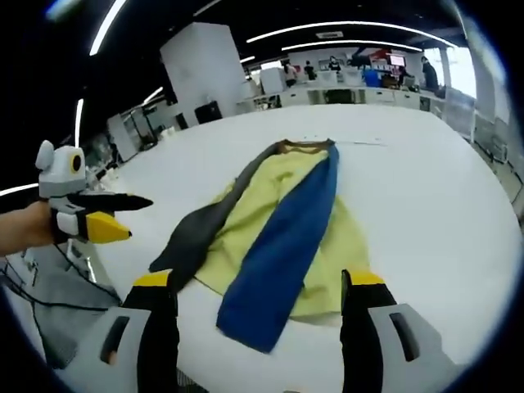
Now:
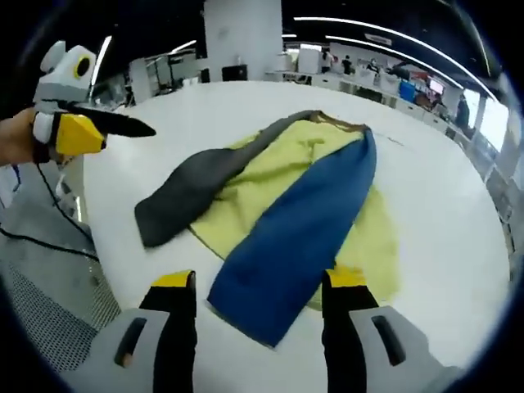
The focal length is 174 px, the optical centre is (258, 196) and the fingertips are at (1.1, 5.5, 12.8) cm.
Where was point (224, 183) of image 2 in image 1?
[213, 237]
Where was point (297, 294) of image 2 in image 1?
[281, 311]
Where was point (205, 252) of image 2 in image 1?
[209, 293]
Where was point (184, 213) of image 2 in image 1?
[188, 267]
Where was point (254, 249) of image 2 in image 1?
[244, 282]
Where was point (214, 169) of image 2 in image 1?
[203, 226]
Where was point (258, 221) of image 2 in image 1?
[243, 261]
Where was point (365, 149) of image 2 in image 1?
[327, 168]
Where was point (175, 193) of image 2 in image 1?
[178, 253]
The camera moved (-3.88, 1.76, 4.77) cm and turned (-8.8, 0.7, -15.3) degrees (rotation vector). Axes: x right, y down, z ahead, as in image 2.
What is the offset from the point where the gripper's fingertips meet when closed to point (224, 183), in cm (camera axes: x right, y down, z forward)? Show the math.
Match in image 1: (213, 237)
Lens distortion: too large to triangulate
Depth ≈ 19.7 cm
Right of the camera = (x - centre x) * depth / focal length = (224 - 258) * 19.7 / 174 = -3.8 cm
Down from the camera = (y - centre y) * depth / focal length = (183 - 196) * 19.7 / 174 = -1.5 cm
From the fingertips = (right, down, depth) - fingertips = (-3.8, -1.5, 19.7) - (1.1, 5.5, 12.8) = (-4.9, -7.0, 6.9) cm
Would closing now pinch that exact spot? no
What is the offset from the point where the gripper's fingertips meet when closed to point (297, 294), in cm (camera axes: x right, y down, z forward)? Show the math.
Match in image 1: (281, 311)
Lens distortion: too large to triangulate
Depth ≈ 12.0 cm
Right of the camera ≈ 3.1 cm
Down from the camera ≈ 7.8 cm
From the fingertips = (right, down, depth) - fingertips = (3.1, 7.8, 12.0) - (1.1, 5.5, 12.8) = (2.0, 2.3, -0.8) cm
Would closing now pinch that exact spot? no
